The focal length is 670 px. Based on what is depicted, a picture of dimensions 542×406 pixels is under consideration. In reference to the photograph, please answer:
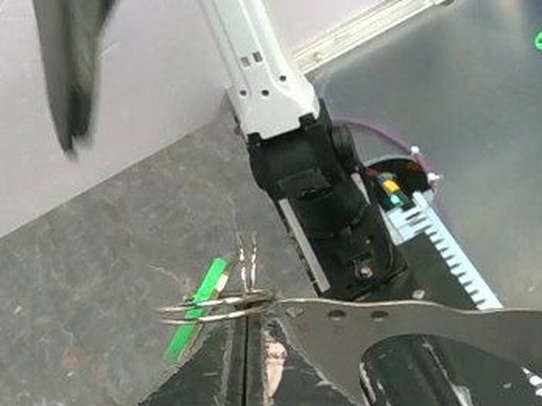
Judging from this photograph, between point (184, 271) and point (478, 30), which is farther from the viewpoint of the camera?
point (478, 30)

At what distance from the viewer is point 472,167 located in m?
0.660

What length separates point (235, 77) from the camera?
0.537 m

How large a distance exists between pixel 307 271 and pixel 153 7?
0.379m

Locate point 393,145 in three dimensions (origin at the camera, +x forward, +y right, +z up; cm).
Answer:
(72.2, 13.0, 6.1)

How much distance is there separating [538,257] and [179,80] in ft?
1.635

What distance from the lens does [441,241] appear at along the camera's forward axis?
61.4 centimetres

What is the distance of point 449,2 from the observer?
0.848 metres

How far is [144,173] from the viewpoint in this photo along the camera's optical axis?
2.833 ft

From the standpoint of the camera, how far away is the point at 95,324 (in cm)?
71.7

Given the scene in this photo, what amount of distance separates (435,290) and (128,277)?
34.3cm

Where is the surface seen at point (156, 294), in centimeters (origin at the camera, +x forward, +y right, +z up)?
(71.1, -12.2, -9.8)

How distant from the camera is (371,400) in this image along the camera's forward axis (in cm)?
54.0

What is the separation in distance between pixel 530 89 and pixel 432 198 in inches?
6.43

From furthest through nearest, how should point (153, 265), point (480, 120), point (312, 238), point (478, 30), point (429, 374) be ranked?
1. point (478, 30)
2. point (153, 265)
3. point (480, 120)
4. point (312, 238)
5. point (429, 374)

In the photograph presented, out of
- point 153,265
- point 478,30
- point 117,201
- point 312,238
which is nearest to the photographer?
point 312,238

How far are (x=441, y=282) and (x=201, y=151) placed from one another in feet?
1.233

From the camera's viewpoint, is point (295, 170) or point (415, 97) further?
point (415, 97)

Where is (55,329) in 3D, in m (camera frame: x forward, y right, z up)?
(0.737, -0.239, -0.140)

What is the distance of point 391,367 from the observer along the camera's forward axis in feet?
1.811

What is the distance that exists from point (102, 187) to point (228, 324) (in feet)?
2.578

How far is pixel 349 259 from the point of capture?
2.016 feet
